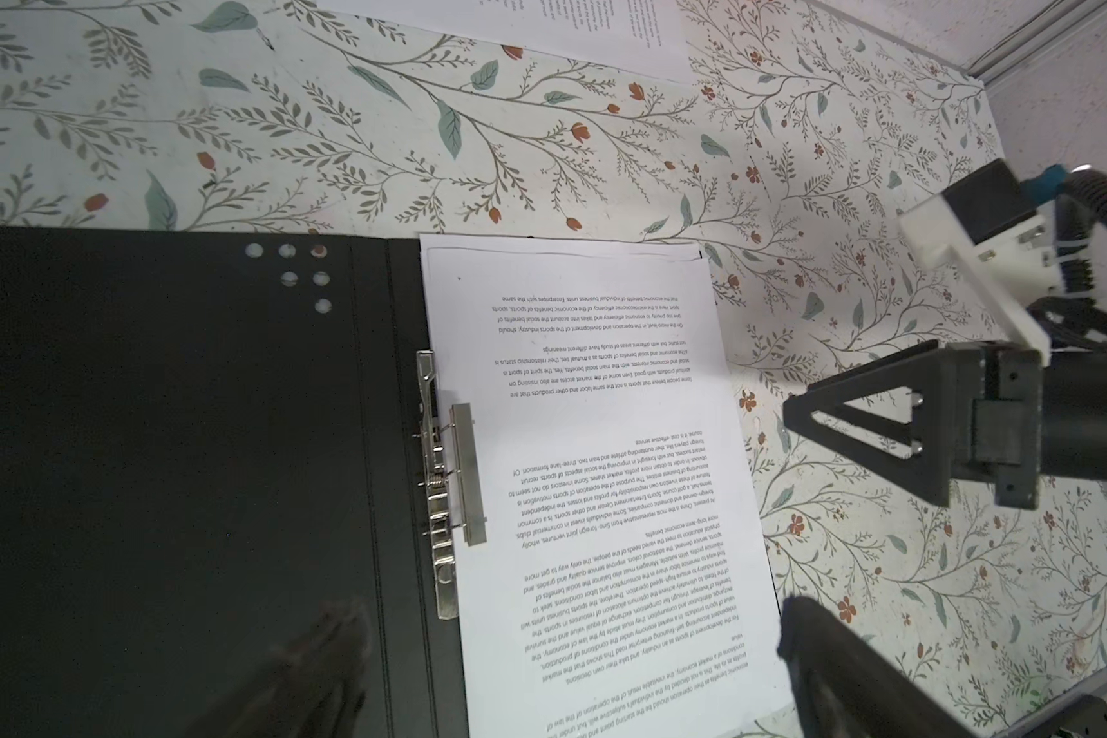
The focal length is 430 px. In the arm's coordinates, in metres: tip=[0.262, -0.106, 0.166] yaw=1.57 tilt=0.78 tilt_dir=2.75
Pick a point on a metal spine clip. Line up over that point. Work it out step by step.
Metal spine clip: at (465, 471)
Going straight down, the gripper lands at: (477, 549)
Gap right in the image ≈ -0.009 m
Gap up in the image ≈ 0.037 m
Image right, in the arm's axes = (cos(yaw), sin(yaw)) = (cos(1.57), sin(1.57)) = (0.001, 1.000)
Image up, in the arm's axes = (-sin(yaw), cos(yaw)) = (-1.000, 0.001)
Move = gap right × image right + gap up × image up = -0.009 × (0.001, 1.000) + 0.037 × (-1.000, 0.001) = (-0.037, -0.009) m
New position = tip + move = (0.262, -0.106) + (-0.037, -0.009) = (0.225, -0.115) m
Distance to move = √((-0.037)² + (-0.009)²) = 0.038 m
Lined up to begin with (within 0.02 m)? 0.038 ≥ 0.02, so no
